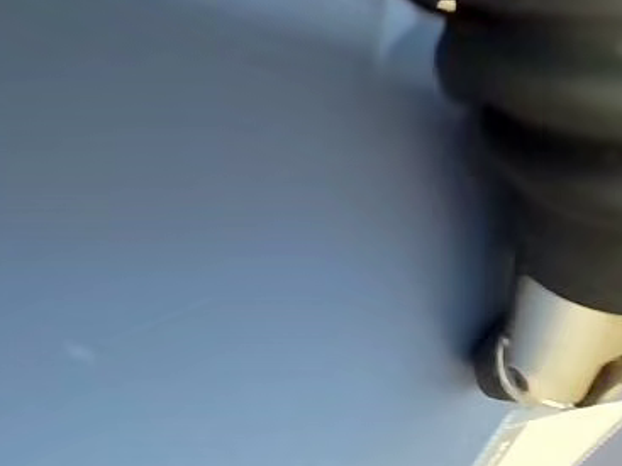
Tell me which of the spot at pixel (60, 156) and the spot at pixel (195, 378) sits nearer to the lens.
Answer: The spot at pixel (60, 156).
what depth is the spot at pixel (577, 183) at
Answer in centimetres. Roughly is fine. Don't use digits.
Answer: Seven centimetres.
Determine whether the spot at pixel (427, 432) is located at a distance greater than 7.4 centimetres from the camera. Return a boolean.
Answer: True
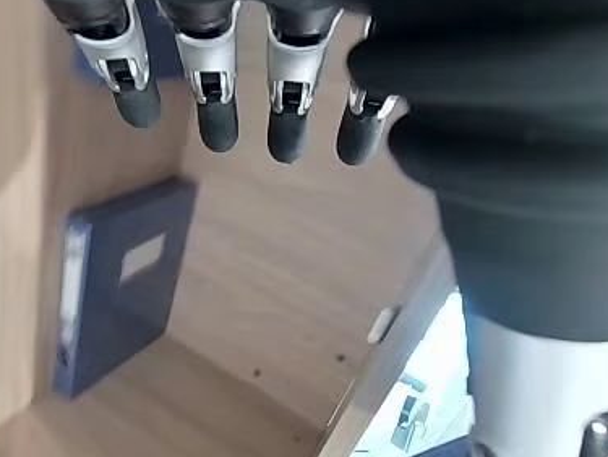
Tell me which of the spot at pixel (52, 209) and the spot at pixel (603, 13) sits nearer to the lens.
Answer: The spot at pixel (603, 13).
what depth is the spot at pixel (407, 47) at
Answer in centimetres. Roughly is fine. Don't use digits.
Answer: Six centimetres.
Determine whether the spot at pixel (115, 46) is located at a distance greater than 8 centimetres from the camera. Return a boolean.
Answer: True
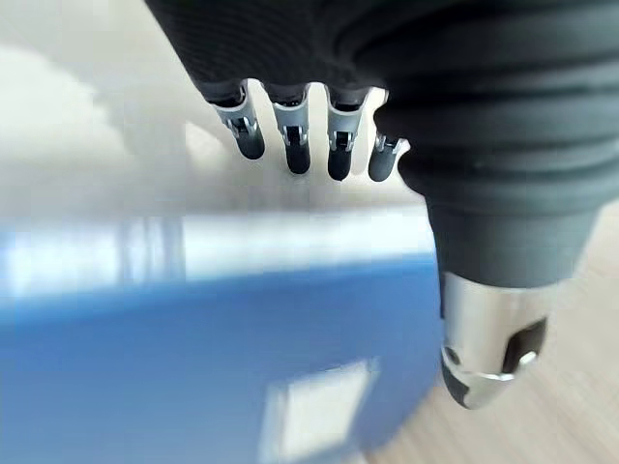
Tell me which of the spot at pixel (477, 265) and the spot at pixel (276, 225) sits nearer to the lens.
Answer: The spot at pixel (477, 265).
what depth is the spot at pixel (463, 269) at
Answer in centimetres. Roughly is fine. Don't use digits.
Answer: Seven centimetres.
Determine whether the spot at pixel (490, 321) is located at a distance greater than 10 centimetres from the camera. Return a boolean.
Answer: False
